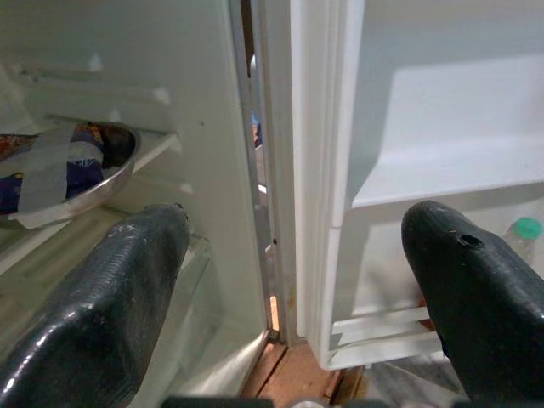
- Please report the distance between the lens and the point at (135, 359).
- Around 6.8 cm.
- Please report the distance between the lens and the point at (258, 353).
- Around 62.4 cm.
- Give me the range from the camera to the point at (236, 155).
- Around 39.9 cm.
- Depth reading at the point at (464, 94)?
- Around 35.7 cm.
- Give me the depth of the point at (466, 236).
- Around 7.5 cm.
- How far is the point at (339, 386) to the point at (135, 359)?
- Around 72.9 cm.
